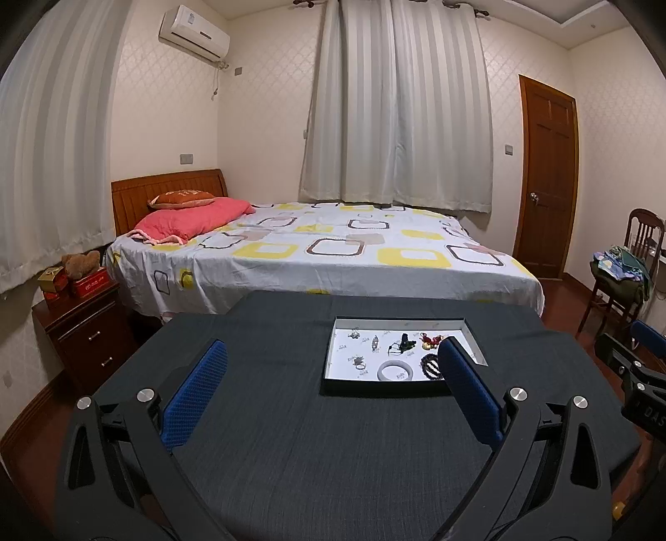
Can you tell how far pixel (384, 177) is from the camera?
76.7 inches
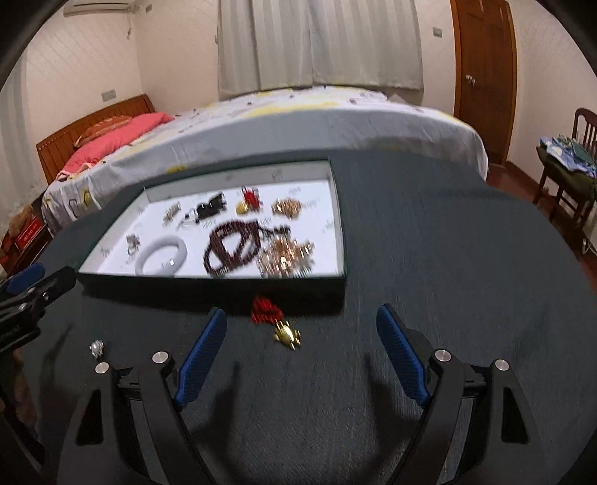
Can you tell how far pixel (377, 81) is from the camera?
52.2 inches
